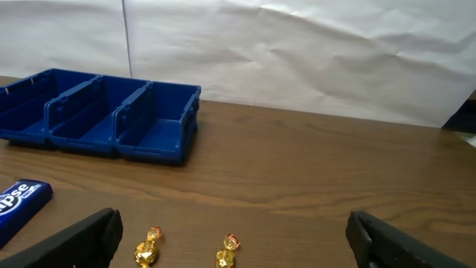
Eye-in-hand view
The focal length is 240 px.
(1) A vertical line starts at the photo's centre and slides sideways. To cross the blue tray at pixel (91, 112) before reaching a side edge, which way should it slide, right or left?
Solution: left
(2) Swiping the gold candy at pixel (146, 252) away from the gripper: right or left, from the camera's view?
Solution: left
